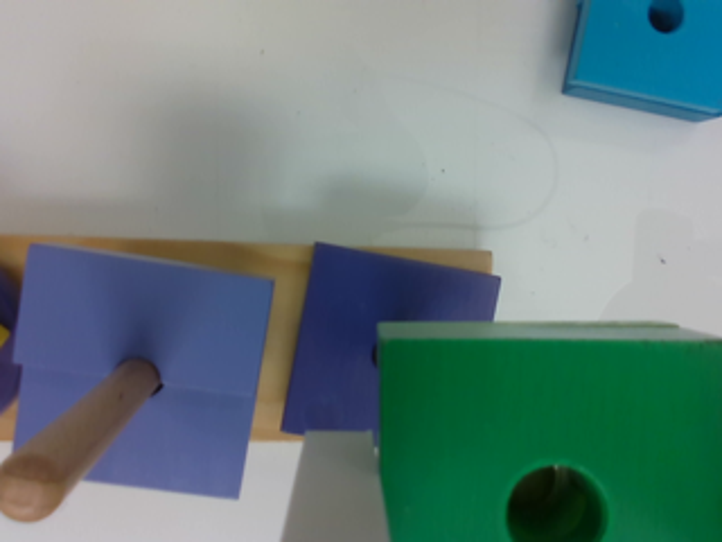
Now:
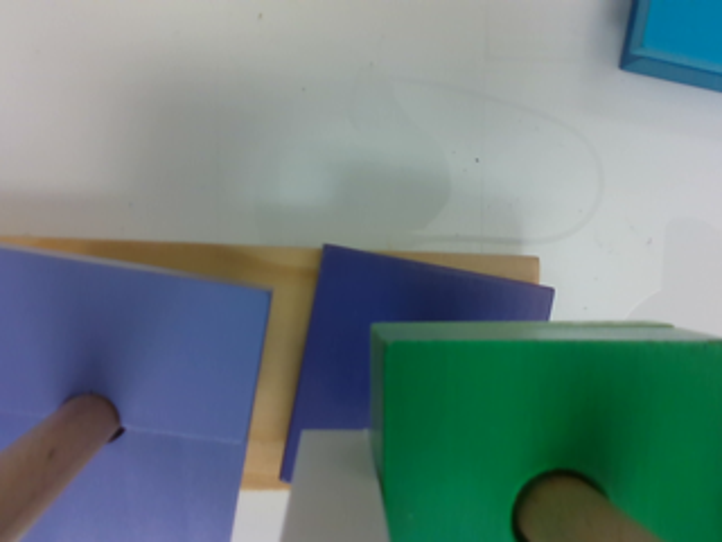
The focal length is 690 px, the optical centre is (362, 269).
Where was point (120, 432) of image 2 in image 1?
[160, 387]
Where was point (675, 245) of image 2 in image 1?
[609, 240]
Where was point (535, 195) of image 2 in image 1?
[492, 199]
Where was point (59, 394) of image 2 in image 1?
[114, 360]
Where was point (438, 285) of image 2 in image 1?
[408, 275]
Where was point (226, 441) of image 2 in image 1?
[239, 396]
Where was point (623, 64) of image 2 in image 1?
[565, 90]
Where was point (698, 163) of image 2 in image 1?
[628, 172]
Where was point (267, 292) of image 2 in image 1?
[270, 282]
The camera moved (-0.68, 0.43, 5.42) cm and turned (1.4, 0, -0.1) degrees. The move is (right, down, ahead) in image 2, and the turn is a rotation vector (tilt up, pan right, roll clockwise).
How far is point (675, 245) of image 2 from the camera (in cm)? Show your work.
Same point in image 1: (609, 240)
Lens distortion: small
Corrected for the turn = (609, 240) rotated by (-1.4, 0, 0.1) degrees = (609, 257)
Disparity in x = 609 - 675 = -66 px
Pixels from centre = 609 - 362 = 247 px
Depth = (focal length · move right - pixels from centre · move ahead) / disparity = (690 · (-0.68) - 247 · 5.42) / (-66) = (-469.2 - 1338.74) / (-66) = -1807.94 / (-66) = 27.4 cm
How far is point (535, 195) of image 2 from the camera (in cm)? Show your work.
Same point in image 1: (492, 199)
Lens distortion: small
Corrected for the turn = (492, 199) rotated by (-1.4, 0, 0.1) degrees = (492, 216)
Disparity in x = 492 - 535 = -43 px
Pixels from centre = 492 - 362 = 130 px
Depth = (focal length · move right - pixels from centre · move ahead) / disparity = (690 · (-0.68) - 130 · 5.42) / (-43) = (-469.2 - 704.6) / (-43) = -1173.8 / (-43) = 27.3 cm
